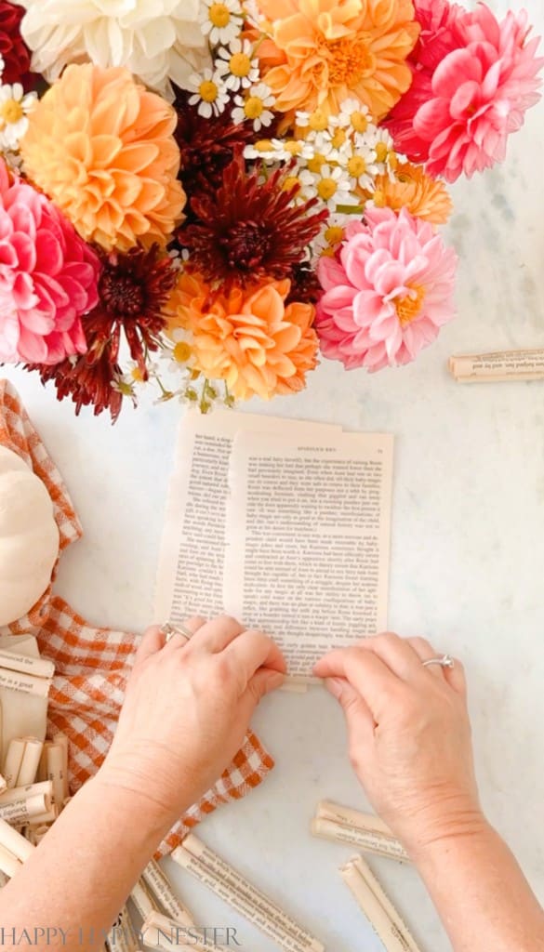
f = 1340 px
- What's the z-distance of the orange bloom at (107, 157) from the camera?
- approx. 672 mm
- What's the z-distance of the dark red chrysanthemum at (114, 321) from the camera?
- approx. 717 mm
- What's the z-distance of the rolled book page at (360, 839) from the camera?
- approx. 909 mm
